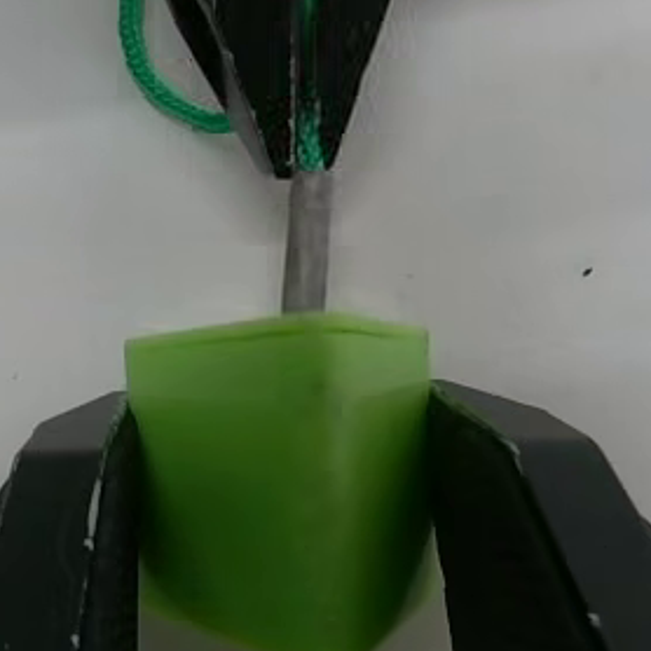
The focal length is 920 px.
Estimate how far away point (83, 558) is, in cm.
6.7
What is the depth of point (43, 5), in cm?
11.1
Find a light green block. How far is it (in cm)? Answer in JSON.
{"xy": [282, 427], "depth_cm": 8.2}
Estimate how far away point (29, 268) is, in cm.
10.5
